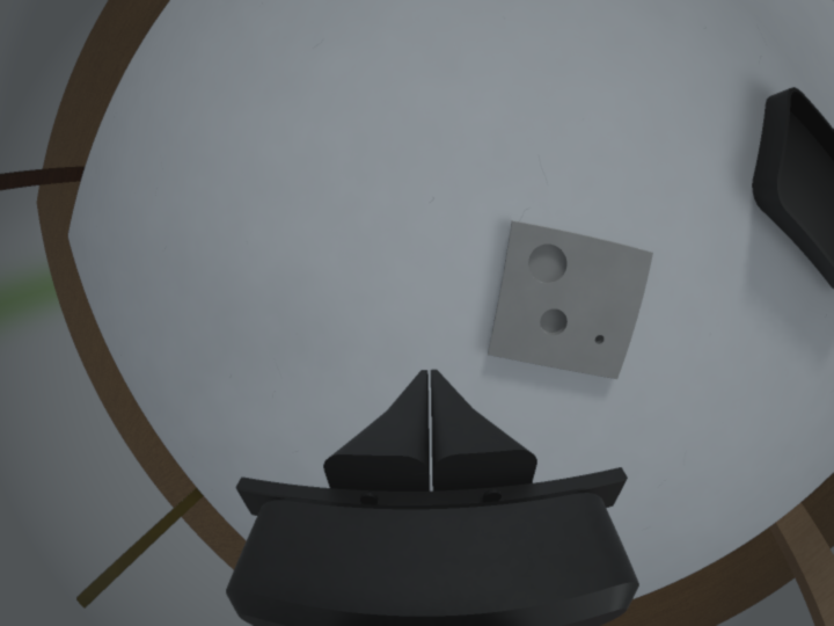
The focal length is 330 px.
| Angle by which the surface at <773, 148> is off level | 90 degrees |
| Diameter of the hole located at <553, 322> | 2 cm |
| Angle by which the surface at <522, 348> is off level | 0 degrees |
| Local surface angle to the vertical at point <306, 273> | 90 degrees |
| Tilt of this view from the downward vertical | 22 degrees |
